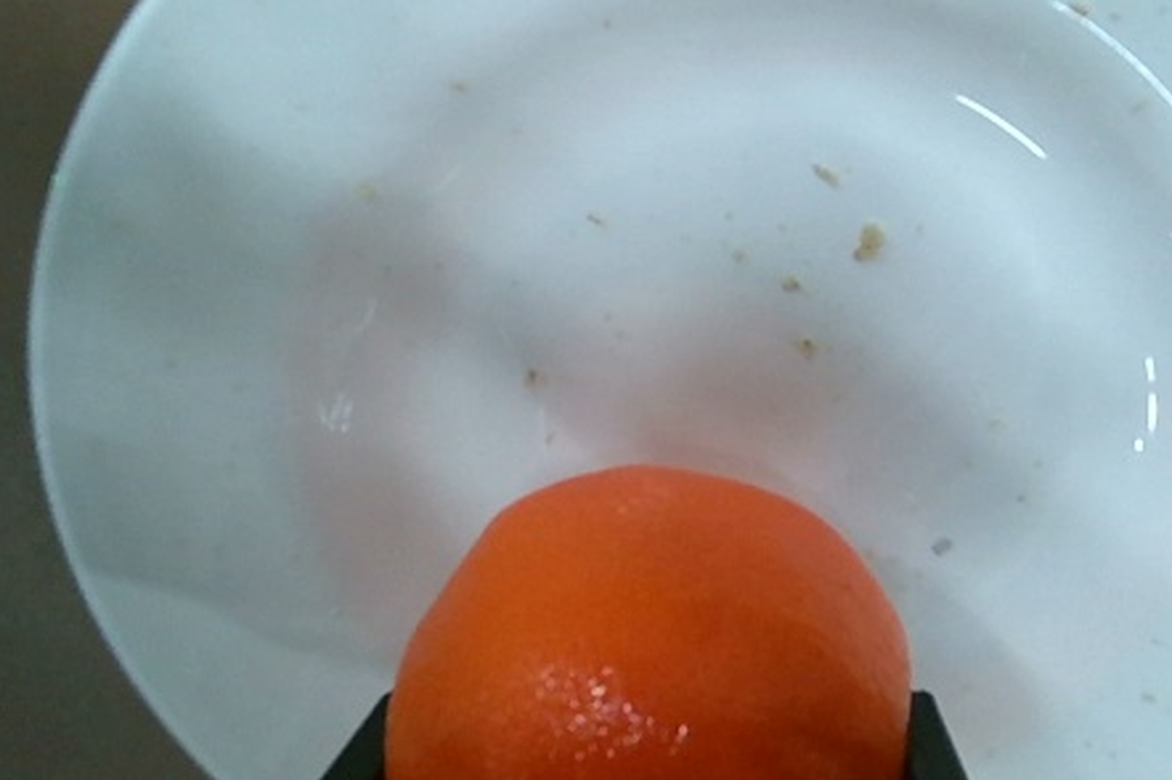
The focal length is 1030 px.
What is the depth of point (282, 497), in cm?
17.1
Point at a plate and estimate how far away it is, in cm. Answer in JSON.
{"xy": [881, 110], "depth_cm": 15.5}
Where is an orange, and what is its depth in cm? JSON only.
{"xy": [645, 738], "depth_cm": 11.6}
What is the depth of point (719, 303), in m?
0.167
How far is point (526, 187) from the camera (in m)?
0.159
